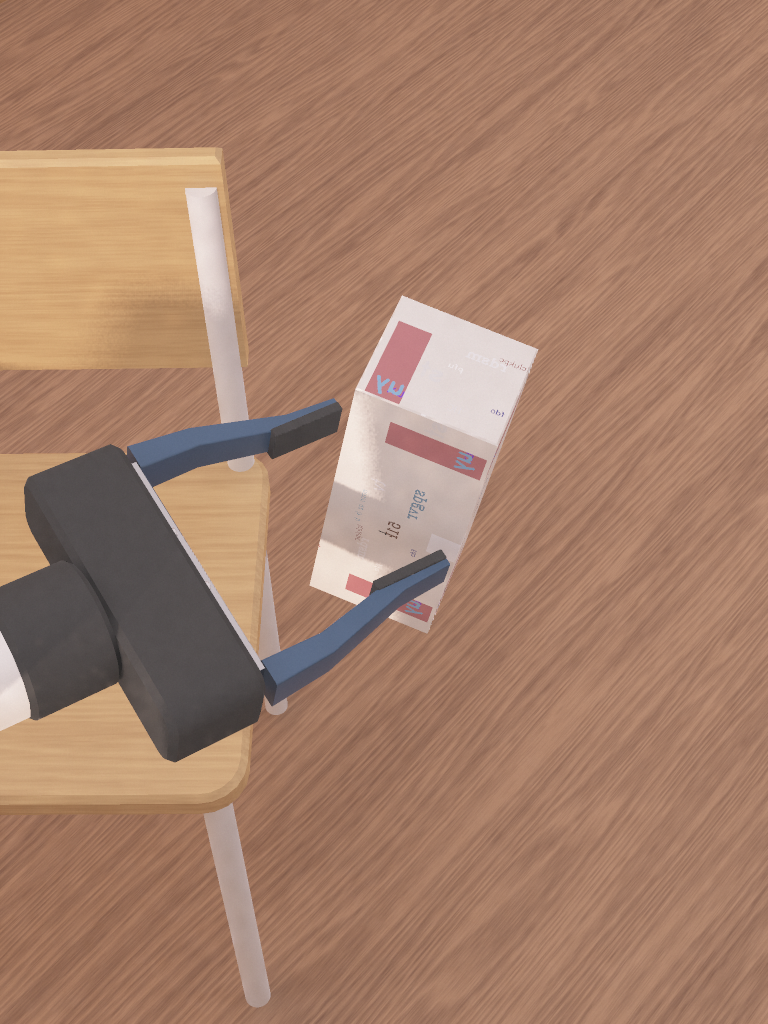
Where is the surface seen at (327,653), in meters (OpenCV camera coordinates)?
(-0.027, 0.069, 0.796)

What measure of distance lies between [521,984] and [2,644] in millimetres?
1203

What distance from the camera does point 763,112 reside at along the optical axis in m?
2.802

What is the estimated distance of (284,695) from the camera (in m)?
0.800

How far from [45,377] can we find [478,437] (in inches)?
69.50

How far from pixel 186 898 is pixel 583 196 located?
1354mm

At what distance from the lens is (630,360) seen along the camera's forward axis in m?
2.430

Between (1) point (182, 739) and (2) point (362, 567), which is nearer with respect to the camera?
(1) point (182, 739)

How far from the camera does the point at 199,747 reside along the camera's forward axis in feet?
2.568

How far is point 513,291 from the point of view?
8.313ft

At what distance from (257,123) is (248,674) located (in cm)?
219.1

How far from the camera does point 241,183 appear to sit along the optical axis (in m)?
2.722

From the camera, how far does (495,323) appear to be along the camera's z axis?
249.0cm

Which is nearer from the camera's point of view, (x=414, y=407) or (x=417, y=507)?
(x=414, y=407)

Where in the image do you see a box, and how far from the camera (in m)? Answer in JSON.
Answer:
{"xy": [418, 452], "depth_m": 0.800}

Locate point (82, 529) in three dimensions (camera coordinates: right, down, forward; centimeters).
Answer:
(-14.6, 0.8, 79.7)

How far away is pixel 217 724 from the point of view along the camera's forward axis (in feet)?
2.531

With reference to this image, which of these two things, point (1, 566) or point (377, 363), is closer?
point (377, 363)
